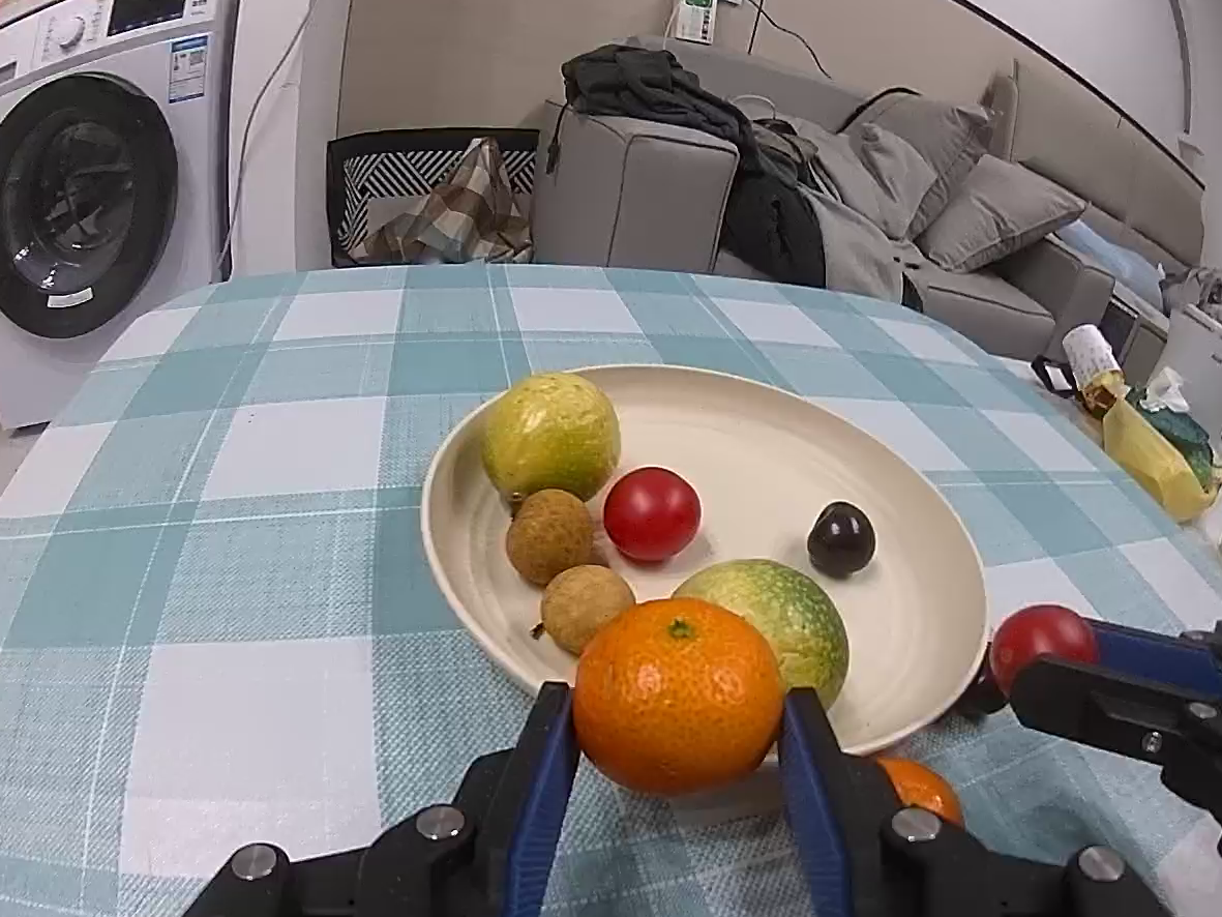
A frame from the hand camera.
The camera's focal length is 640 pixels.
To push the blue checked cloth seen at x=198, y=642 aside, should the gripper travel along the right or left part of the frame?
[a] right [b] left
Answer: [b] left
If you were aiming the camera, would you swing it left or right to put the blue checked cloth seen at x=198, y=642 dead centre?
[a] right [b] left
Answer: [b] left
